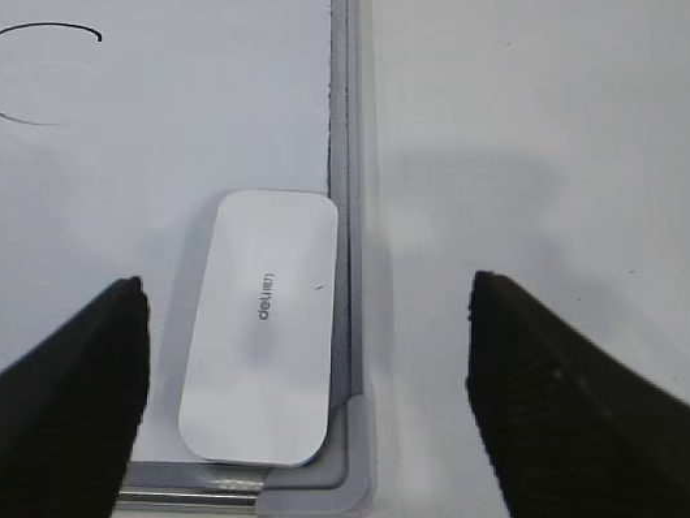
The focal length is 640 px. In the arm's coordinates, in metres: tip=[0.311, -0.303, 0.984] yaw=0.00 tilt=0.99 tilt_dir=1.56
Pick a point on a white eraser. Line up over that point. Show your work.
White eraser: at (264, 326)
Going straight down, the gripper lands at: (290, 459)
Error right in the image ≈ -0.011 m
Error up in the image ≈ 0.053 m
Image right, in the arm's axes = (cos(yaw), sin(yaw)) = (cos(0.00), sin(0.00)) = (1.000, 0.000)
Image up, in the arm's axes = (-sin(yaw), cos(yaw)) = (0.000, 1.000)
Move = error right · image right + error up · image up = -0.011 · (1.000, 0.000) + 0.053 · (0.000, 1.000) = (-0.011, 0.053) m
Target = tip + move = (0.311, -0.303) + (-0.011, 0.053) = (0.300, -0.250) m
Distance to move = √((-0.011)² + 0.053²) = 0.054 m
Lined up before moving (within 0.02 m)? 0.054 ≥ 0.02, so no
